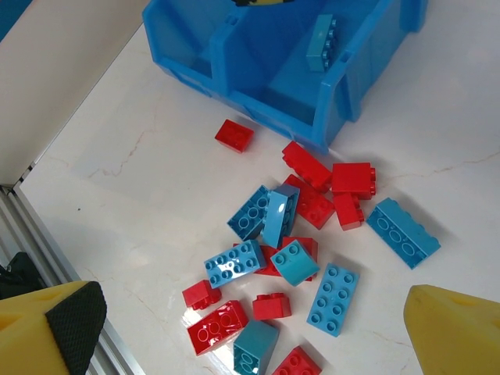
**Question:** If the robot picked up the light blue brick at column 240, row 261, which horizontal direction would it need to carry it to reach the light blue lego at column 405, row 236?
**Answer:** right

**Question:** Image-space vertical direction of the light blue brick at column 240, row 261 relative to the blue tray at column 240, row 55: up or down?
**Answer:** down

**Question:** For the blue tray at column 240, row 55 to end up at the light blue lego at column 405, row 236, does it shift right or left?
**Answer:** right

**Question:** with the light blue lego at column 405, row 236 as reference, is the blue tray at column 240, row 55 up or down in the image
**Answer:** up

**Question:** Say the robot moves its gripper 26 cm forward in the direction it's pointing. Would the fingertips end up short of where they'd be level with the blue tray at column 240, row 55?
**Answer:** Yes.

